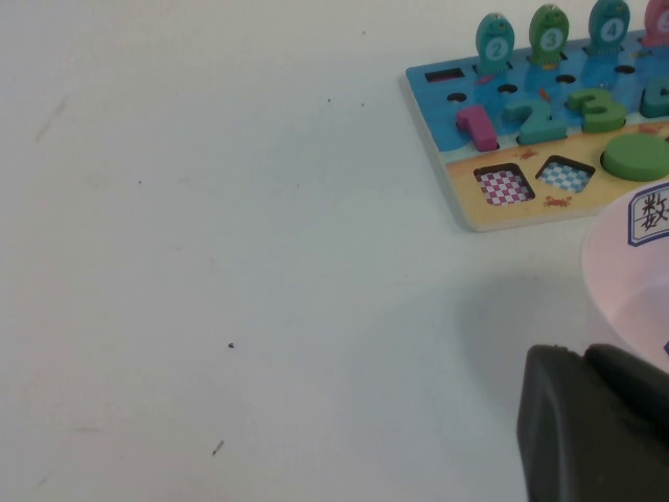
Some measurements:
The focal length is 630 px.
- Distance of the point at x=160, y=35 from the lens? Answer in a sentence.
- The camera is separated from the point at x=160, y=35 by 601 millimeters.
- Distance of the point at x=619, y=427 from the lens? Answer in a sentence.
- The camera is separated from the point at x=619, y=427 by 88 millimeters.
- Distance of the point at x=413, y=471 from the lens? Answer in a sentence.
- The camera is separated from the point at x=413, y=471 by 257 millimeters.
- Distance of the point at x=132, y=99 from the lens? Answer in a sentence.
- The camera is separated from the point at x=132, y=99 by 517 millimeters.
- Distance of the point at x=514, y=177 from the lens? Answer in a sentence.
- The camera is separated from the point at x=514, y=177 by 385 millimeters.
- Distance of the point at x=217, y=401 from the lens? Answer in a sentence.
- The camera is separated from the point at x=217, y=401 by 295 millimeters.
